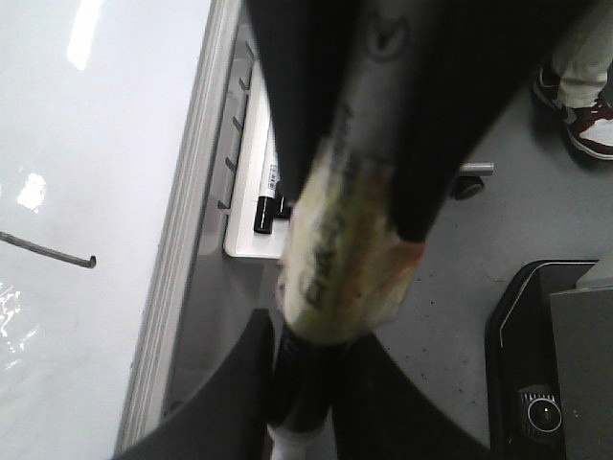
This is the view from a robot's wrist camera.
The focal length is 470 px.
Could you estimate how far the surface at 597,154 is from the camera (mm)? 1000 millimetres
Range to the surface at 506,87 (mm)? 54 millimetres
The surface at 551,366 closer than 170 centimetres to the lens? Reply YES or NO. YES
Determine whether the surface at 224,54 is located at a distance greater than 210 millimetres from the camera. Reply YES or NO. YES
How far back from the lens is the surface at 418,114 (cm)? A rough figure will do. 6 centimetres
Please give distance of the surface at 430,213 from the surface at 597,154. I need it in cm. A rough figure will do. 110 centimetres
